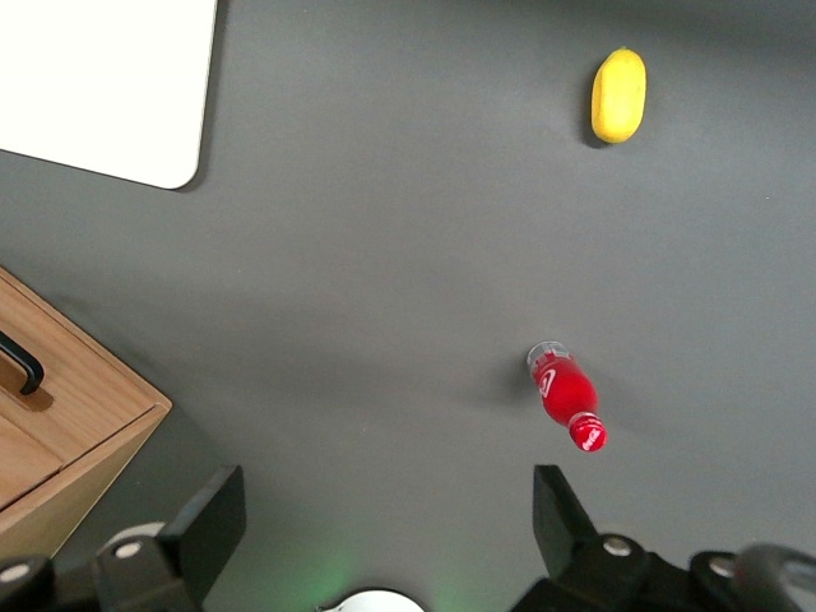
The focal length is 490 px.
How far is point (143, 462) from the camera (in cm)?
62.4
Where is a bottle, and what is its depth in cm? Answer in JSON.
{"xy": [565, 388], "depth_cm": 45.8}
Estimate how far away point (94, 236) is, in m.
0.561
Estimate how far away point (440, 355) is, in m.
0.576
